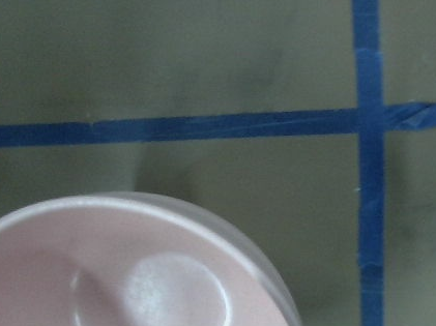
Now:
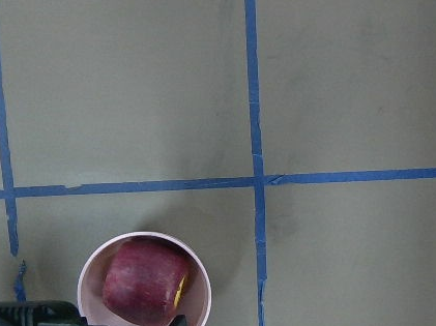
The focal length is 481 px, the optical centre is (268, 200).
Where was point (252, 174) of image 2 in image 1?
[353, 103]
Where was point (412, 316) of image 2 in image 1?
out of view
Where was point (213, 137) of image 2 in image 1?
[256, 5]
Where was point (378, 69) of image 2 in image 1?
out of view
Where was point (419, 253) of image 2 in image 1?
out of view
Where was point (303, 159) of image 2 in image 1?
out of view
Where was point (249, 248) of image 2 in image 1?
[340, 282]
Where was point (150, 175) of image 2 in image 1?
[113, 106]
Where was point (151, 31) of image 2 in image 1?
out of view
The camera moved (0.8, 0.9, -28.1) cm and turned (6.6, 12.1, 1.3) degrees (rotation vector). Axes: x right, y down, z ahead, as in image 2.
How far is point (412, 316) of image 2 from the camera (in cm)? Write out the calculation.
In image 1: out of view, so can't triangulate
Estimated depth ≈ 49.8 cm
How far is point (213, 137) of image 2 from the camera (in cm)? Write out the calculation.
In image 1: (256, 5)
Lens distortion: small
With the camera's turn undone = (256, 5) rotated by (-6.6, -12.1, -1.3) degrees = (151, 64)
Disparity in y = 64 - 137 = -73 px
Pixels from centre = 64 - 200 = -136 px
Depth = (focal length · move down - pixels from centre · move ahead) / disparity = (481 · 0.9 - (-136) · (-28.1)) / (-73) = (432.9 - 3821.6) / (-73) = -3388.7 / (-73) = 46.4 cm
